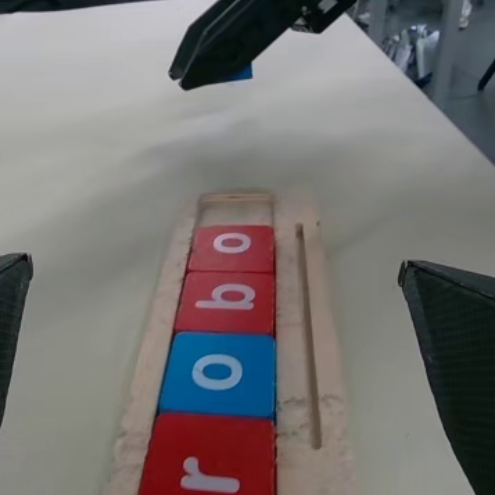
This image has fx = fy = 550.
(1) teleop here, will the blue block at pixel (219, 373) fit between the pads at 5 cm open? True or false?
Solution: True
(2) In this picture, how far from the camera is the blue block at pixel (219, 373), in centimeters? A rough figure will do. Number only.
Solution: 15
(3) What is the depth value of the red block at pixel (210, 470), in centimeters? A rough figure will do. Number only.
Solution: 12
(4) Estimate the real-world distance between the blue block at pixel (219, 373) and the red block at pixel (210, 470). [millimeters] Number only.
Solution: 29
